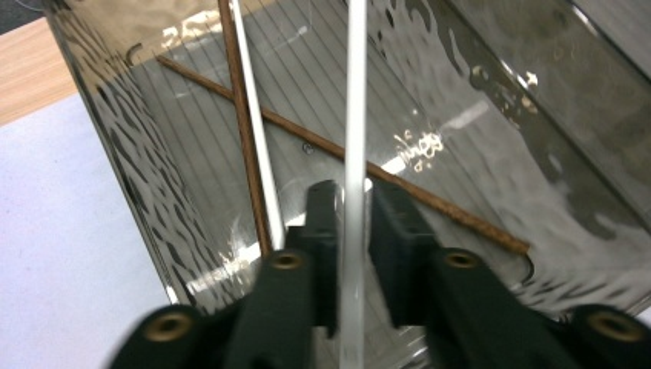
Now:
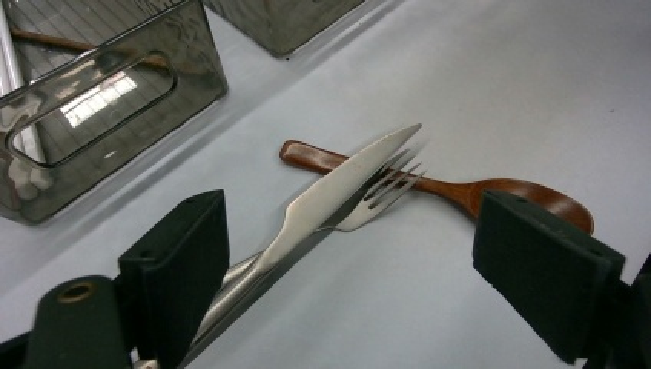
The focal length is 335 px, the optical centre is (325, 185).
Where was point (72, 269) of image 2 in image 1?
out of view
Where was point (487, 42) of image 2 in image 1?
out of view
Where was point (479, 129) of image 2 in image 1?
out of view
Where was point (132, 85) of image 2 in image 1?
hidden
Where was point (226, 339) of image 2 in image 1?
out of view
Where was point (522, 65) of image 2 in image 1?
out of view
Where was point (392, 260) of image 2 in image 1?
out of view
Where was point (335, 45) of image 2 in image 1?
out of view
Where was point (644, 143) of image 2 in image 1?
out of view
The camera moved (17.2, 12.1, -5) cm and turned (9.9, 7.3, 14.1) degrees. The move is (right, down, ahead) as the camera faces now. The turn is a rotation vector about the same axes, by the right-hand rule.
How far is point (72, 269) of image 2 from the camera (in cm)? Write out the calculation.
In image 1: out of view, so can't triangulate
Depth by eye ≈ 18.4 cm
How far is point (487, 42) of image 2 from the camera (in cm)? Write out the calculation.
In image 1: out of view, so can't triangulate
Depth by eye ≈ 26.6 cm
